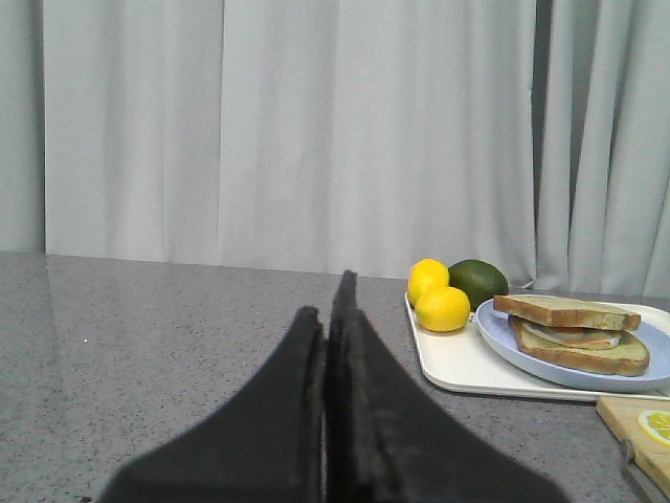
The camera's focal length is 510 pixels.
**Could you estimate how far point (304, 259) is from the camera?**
From the lens, point (304, 259) is about 0.857 meters away.

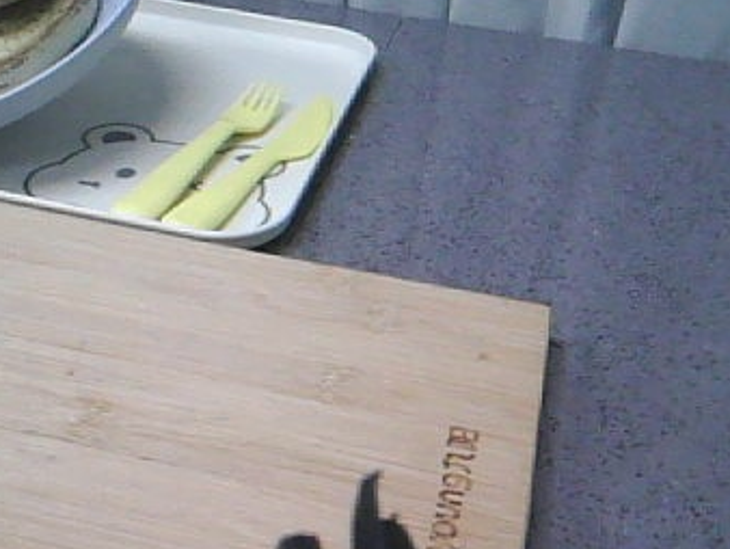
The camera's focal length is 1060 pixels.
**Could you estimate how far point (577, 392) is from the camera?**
From the lens, point (577, 392) is about 0.404 meters away.

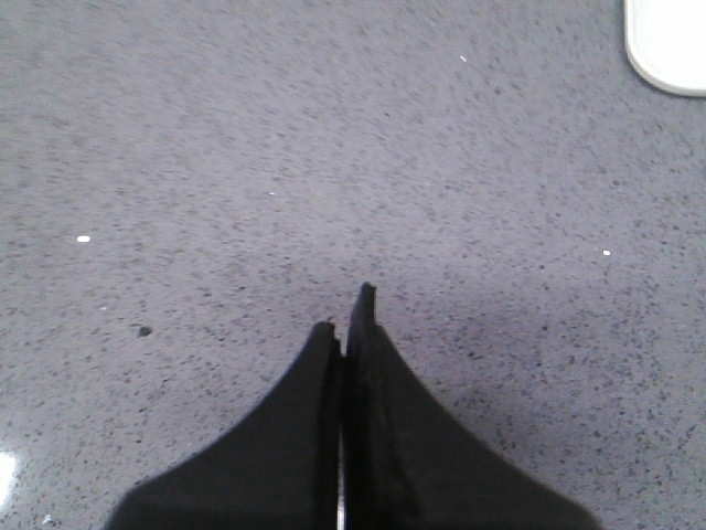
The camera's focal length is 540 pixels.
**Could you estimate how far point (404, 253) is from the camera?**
From the lens, point (404, 253) is about 0.308 meters away.

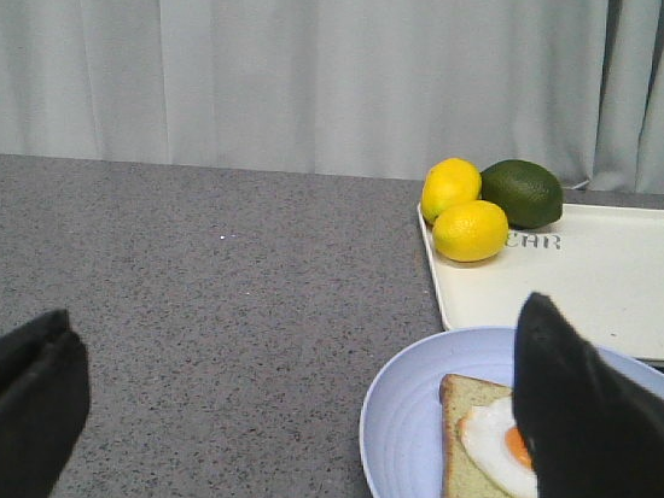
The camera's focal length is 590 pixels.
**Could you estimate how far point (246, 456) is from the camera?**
From the lens, point (246, 456) is about 0.360 meters away.

